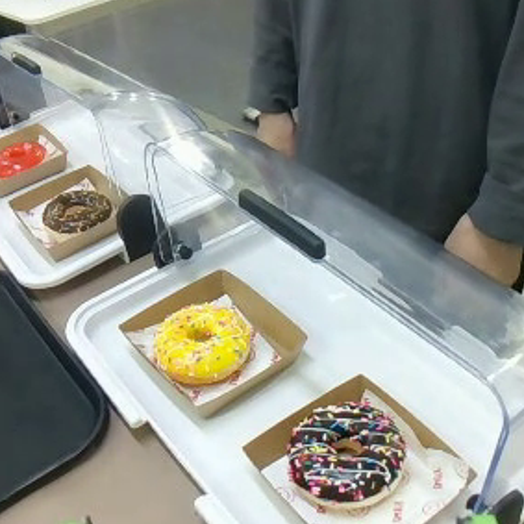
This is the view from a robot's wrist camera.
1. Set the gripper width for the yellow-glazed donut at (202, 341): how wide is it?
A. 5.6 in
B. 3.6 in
B
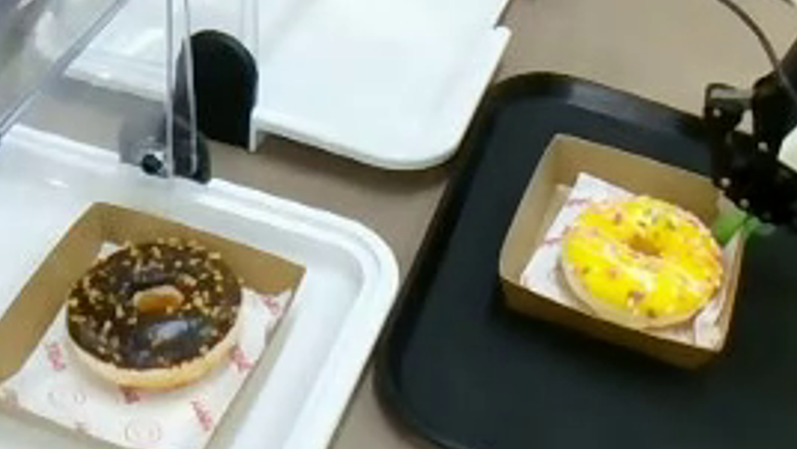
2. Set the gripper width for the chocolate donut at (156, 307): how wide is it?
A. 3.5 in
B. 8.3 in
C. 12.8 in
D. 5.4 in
A
